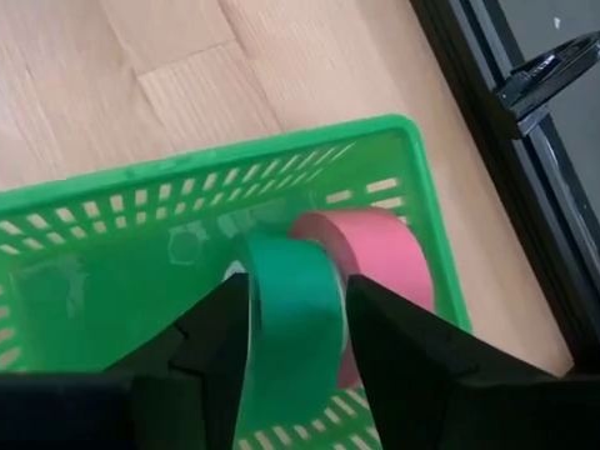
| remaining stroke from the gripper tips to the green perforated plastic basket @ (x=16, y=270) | 3.0 centimeters |
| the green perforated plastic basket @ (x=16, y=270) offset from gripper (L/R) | Left by 9.7 centimeters |
